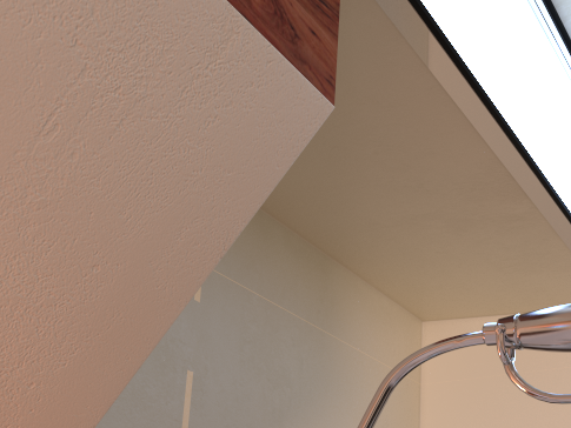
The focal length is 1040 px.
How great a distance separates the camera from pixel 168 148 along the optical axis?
4.63ft

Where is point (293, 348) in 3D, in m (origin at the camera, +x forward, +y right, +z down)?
(3.09, 0.02, 0.40)

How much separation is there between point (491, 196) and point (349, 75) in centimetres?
76

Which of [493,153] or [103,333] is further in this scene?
[493,153]

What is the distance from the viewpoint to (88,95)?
4.20 ft

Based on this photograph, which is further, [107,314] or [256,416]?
[256,416]

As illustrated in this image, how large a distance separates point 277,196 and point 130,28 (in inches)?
66.0

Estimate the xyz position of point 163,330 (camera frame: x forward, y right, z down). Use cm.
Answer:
(158, -19, 18)

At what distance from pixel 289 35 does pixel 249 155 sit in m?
0.18

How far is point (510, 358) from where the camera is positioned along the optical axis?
0.67 m

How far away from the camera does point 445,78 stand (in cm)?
226

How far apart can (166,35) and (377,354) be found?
2469 millimetres

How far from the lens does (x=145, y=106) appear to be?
1.35 meters

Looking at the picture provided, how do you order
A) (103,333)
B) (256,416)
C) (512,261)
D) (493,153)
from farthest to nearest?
(512,261) > (256,416) > (493,153) > (103,333)

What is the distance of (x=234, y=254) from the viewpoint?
286 cm

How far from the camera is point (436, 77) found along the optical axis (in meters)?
2.26

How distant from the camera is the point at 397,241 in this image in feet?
10.6

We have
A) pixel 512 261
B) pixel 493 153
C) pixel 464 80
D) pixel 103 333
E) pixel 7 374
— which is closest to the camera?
pixel 7 374

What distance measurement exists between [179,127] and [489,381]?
2.71 metres

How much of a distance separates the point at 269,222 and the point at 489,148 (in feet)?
2.48

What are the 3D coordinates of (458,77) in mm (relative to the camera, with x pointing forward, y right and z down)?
(2257, 368, -289)

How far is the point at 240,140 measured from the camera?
150cm

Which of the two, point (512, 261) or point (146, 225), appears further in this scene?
point (512, 261)
